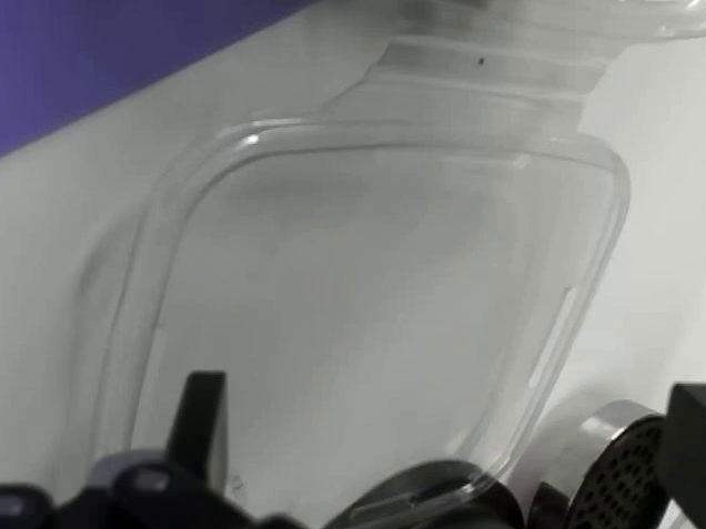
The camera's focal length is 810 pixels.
Can you tell me which is farther away, pixel (x=16, y=148) or pixel (x=312, y=62)?
(A) pixel (x=312, y=62)
(B) pixel (x=16, y=148)
(A) pixel (x=312, y=62)
Measure pixel (x=276, y=461) to pixel (x=16, y=148), straight line.
(A) 270 millimetres
(B) 130 millimetres
(B) 130 millimetres
From the camera, how far is pixel (x=330, y=3)?
(A) 346 millimetres
(B) 542 millimetres
(C) 221 millimetres
(C) 221 millimetres
Estimate depth: pixel (x=276, y=461).
(A) 256 millimetres
(B) 120 millimetres
(C) 175 millimetres
(D) 374 millimetres
(A) 256 millimetres
distance from camera to pixel (x=302, y=266)?
(A) 240 millimetres
(B) 699 millimetres
(C) 410 millimetres
(D) 141 millimetres
(A) 240 millimetres
Estimate depth: pixel (x=1, y=203).
(A) 351 millimetres
(B) 177 millimetres
(C) 699 millimetres
(B) 177 millimetres
what is distance of pixel (x=663, y=257) to the camera
(A) 233 millimetres
(B) 387 millimetres
(B) 387 millimetres
